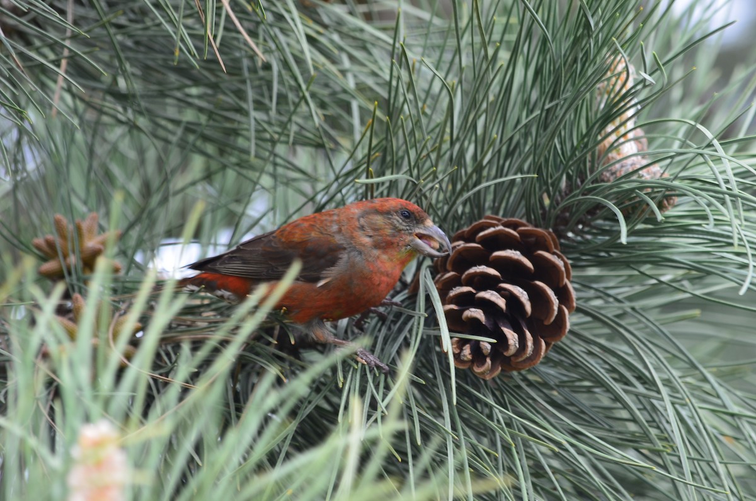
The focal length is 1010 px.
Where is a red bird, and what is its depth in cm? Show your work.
Pixel: (329, 262)
Opposite edges: (182, 285), (447, 239)
Apparent span = √((447 - 182)² + (285 - 239)²) = 269 px
True span ≈ 14.5 cm
Depth = focal length × true span / apparent span = 1010 × 14.5 / 269 = 54.4 cm
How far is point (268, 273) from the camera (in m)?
0.57
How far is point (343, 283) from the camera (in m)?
0.53
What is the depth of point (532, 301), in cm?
44.7
